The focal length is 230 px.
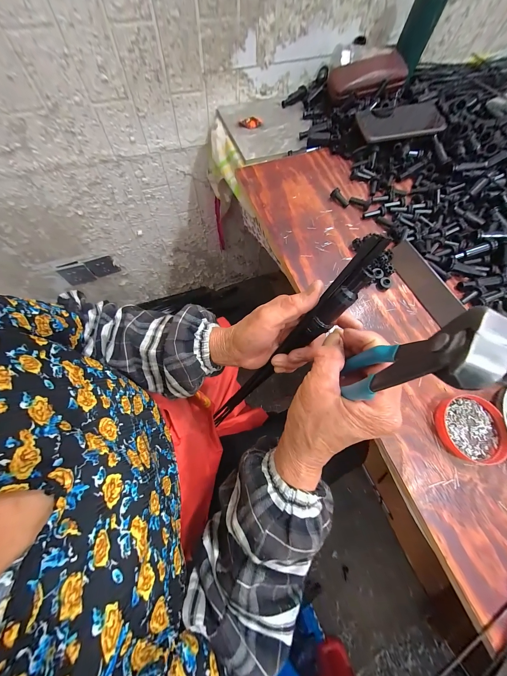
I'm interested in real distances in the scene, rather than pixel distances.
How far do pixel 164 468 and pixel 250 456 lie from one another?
4.27 inches

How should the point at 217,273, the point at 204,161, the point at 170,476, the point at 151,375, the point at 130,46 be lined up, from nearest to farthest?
the point at 170,476
the point at 151,375
the point at 130,46
the point at 204,161
the point at 217,273

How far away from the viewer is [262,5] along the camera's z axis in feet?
1.476

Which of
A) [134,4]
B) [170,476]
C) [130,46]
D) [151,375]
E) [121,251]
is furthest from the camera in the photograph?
[121,251]

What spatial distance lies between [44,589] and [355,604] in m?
1.169

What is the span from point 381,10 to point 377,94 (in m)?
0.212

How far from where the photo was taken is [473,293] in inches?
14.21

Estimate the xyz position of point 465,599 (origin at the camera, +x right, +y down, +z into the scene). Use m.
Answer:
(0.226, 0.279, 0.248)

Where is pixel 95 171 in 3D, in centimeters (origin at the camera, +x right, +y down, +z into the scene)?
(-39.2, -41.3, 57.7)

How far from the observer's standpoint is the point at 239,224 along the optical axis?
906mm

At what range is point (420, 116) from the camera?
1.623ft

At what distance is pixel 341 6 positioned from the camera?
482 millimetres

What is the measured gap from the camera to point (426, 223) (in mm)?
411

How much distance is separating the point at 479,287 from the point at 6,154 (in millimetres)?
928

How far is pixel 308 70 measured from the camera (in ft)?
1.803

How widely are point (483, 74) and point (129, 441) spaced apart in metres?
1.152

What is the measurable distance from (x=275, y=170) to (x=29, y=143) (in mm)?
516

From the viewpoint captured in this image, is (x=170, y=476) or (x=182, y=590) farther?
(x=170, y=476)

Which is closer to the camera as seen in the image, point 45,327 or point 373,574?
point 45,327

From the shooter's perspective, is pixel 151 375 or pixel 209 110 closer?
pixel 151 375

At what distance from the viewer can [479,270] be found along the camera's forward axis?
38.2cm

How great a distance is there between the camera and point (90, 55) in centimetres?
41.9

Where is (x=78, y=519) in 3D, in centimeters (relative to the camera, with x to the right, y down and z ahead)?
(-11.5, 11.9, 15.2)
